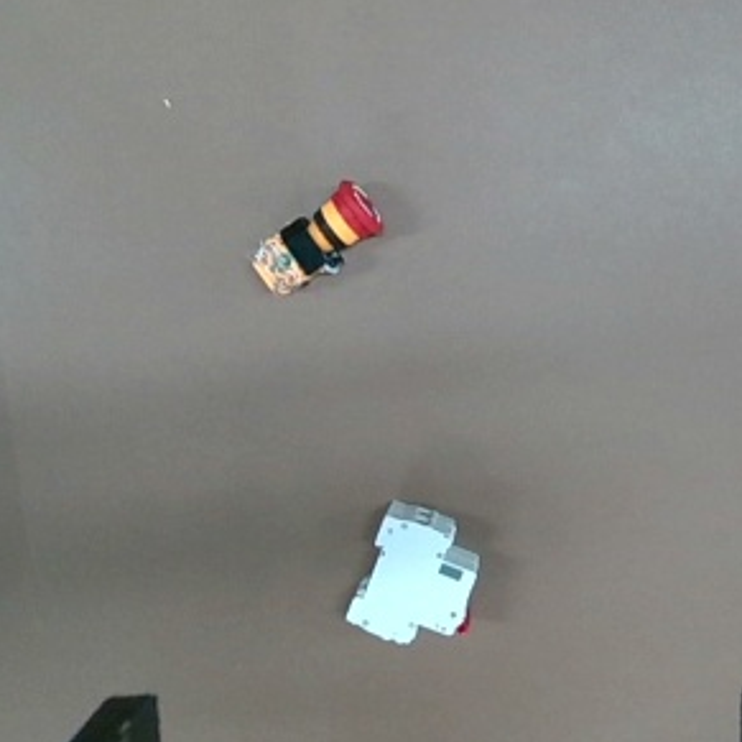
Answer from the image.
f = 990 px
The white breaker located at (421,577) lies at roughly 23.9 in from the camera.
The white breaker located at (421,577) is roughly 2.4 in across.
